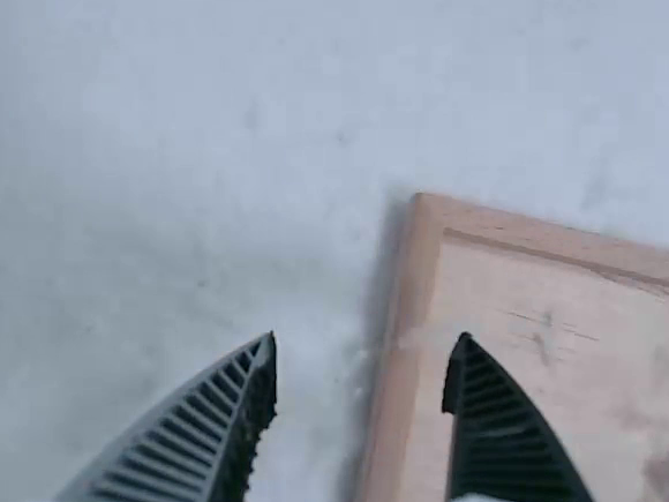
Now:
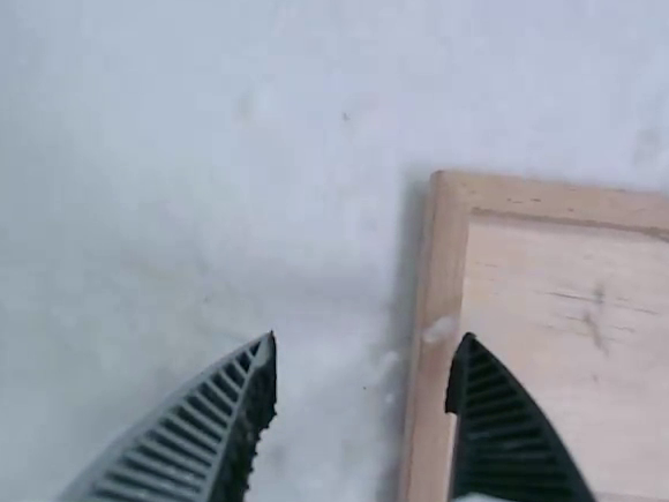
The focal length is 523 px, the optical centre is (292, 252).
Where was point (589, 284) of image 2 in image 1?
[541, 308]
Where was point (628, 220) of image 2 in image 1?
[576, 255]
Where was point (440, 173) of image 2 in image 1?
[419, 195]
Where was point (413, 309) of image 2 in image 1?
[386, 314]
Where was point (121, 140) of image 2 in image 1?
[142, 135]
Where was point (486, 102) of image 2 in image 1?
[463, 141]
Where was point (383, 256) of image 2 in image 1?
[364, 264]
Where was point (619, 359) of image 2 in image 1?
[562, 377]
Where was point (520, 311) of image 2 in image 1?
[479, 324]
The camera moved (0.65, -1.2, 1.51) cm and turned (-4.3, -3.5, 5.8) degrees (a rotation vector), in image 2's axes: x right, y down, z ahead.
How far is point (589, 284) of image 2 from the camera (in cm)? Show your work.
Same point in image 1: (541, 308)
Lens distortion: small
With the camera's turn undone = (541, 308) rotated by (4.3, 3.5, -5.8) degrees = (583, 242)
Disparity in y = 242 - 284 = -42 px
Pixels from centre = 242 - 252 = -10 px
Depth = (focal length × move down - pixels from centre × move ahead) / disparity = (523 × (-1.2) - (-10) × 1.51) / (-42) = (-627.6 - (-15.1)) / (-42) = -612.5 / (-42) = 14.6 cm
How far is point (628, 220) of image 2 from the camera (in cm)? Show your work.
Same point in image 1: (576, 255)
Lens distortion: small
With the camera's turn undone = (576, 255) rotated by (4.3, 3.5, -5.8) degrees = (617, 184)
Disparity in y = 184 - 220 = -36 px
Pixels from centre = 184 - 252 = -68 px
Depth = (focal length × move down - pixels from centre × move ahead) / disparity = (523 × (-1.2) - (-68) × 1.51) / (-36) = (-627.6 - (-102.68)) / (-36) = -524.92 / (-36) = 14.6 cm
